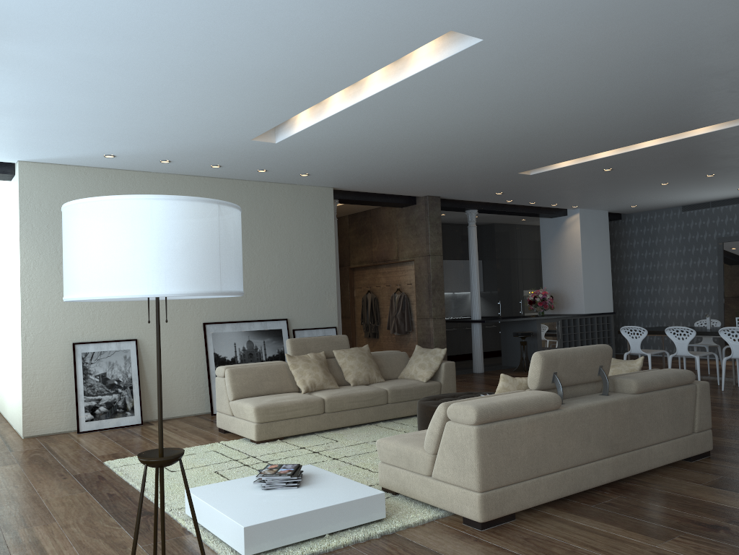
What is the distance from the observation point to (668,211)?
12.9 meters

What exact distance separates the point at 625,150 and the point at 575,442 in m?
4.77

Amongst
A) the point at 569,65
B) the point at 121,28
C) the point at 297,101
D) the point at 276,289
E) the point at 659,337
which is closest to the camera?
the point at 121,28

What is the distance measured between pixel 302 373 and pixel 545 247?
7.90m

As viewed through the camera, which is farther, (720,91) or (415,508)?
(720,91)

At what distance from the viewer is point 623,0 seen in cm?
370

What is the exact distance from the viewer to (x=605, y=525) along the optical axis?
3635 mm

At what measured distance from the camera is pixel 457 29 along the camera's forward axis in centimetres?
402

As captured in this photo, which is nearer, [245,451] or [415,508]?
[415,508]

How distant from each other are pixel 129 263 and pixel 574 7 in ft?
9.74

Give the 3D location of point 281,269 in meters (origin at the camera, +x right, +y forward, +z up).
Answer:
(-1.20, 8.71, 0.10)

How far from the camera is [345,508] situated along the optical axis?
143 inches

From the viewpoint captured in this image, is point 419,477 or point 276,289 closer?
point 419,477

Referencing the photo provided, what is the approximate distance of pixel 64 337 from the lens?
7.13m

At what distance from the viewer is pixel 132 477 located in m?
5.00

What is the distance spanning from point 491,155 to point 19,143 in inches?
199

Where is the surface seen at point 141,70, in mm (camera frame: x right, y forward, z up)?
(-1599, 4496, 1452)

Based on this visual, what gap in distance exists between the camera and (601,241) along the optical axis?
42.2 ft

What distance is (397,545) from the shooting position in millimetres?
3438

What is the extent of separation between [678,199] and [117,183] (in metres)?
9.60

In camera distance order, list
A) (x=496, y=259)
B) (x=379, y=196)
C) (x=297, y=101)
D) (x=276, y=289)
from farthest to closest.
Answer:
(x=496, y=259), (x=379, y=196), (x=276, y=289), (x=297, y=101)

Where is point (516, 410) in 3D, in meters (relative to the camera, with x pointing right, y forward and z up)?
(0.87, 3.80, -0.79)

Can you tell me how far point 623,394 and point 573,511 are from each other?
1.04m
